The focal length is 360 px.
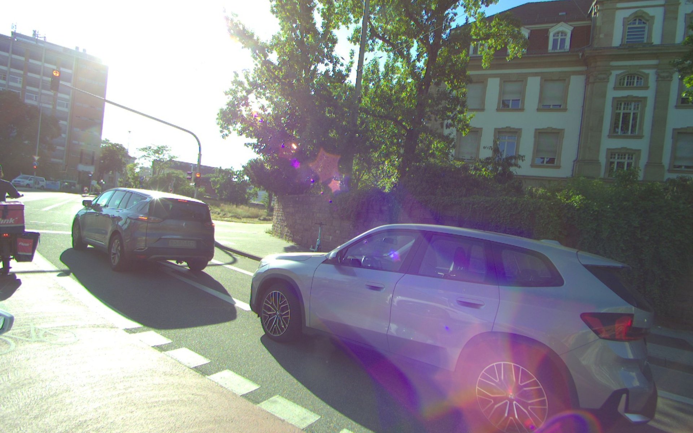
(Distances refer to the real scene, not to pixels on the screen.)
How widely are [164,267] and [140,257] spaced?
5.55ft

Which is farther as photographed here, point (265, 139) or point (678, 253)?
point (265, 139)

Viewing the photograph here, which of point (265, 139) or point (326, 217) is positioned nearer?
point (326, 217)

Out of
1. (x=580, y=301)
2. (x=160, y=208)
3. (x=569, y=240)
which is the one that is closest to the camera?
(x=580, y=301)

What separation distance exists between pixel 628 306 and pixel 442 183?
30.0 feet

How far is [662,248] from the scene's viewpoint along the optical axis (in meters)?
7.54

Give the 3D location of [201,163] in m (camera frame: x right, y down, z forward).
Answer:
(-8.36, -3.45, 20.33)

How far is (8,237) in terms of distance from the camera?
5556mm

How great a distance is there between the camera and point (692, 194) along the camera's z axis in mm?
8264

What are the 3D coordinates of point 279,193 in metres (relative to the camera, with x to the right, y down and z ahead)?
(-3.81, -1.77, 19.90)

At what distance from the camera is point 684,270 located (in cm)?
735

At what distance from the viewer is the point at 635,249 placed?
314 inches

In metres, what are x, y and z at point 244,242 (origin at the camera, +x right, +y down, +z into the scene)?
(-4.64, 0.70, 15.96)

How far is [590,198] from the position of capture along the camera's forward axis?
877 centimetres

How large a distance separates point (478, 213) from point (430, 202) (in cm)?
164

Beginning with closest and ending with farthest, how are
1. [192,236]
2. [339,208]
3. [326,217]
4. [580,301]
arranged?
[580,301] < [192,236] < [339,208] < [326,217]

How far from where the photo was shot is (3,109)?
75573 millimetres

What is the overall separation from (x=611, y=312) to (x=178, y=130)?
67.5ft

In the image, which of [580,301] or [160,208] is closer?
[580,301]

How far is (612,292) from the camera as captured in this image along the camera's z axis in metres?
2.67

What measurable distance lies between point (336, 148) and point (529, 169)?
20.3 meters

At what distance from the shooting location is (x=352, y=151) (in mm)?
16175

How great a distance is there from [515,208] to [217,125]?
12047 millimetres
